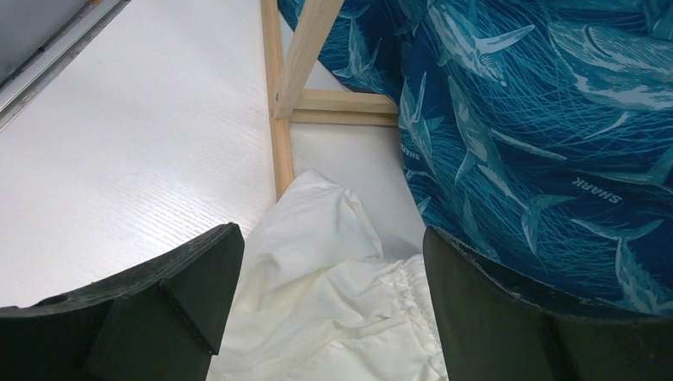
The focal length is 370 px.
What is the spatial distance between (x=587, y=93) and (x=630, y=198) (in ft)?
0.212

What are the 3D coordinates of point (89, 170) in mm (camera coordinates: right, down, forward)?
(-189, -15, 285)

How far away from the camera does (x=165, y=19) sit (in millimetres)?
341

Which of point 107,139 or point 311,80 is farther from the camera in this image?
point 311,80

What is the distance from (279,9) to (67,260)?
0.962 ft

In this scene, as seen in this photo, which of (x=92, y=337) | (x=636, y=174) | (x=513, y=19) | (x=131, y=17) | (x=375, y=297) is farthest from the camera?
(x=131, y=17)

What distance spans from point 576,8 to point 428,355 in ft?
0.779

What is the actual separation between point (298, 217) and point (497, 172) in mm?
144

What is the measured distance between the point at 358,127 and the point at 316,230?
0.479ft

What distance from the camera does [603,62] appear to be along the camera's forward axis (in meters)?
0.194

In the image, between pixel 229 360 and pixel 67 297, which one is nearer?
pixel 67 297

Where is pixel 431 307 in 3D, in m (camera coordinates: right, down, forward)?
(0.068, 0.084, 0.265)

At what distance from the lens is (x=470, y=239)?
1.084 ft

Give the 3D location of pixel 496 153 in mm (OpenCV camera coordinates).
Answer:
(105, -24, 240)

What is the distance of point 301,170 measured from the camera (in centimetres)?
34.3

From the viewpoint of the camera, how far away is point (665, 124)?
16.6 centimetres

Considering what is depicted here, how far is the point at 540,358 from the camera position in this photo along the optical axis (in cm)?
5.8

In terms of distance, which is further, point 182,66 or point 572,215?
point 182,66

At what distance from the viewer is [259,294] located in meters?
0.253

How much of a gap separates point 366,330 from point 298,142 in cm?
17.7

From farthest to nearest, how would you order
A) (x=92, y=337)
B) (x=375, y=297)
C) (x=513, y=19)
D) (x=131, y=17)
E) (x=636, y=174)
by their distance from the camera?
1. (x=131, y=17)
2. (x=375, y=297)
3. (x=513, y=19)
4. (x=636, y=174)
5. (x=92, y=337)

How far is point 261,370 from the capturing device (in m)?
0.242

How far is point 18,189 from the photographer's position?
0.876 ft
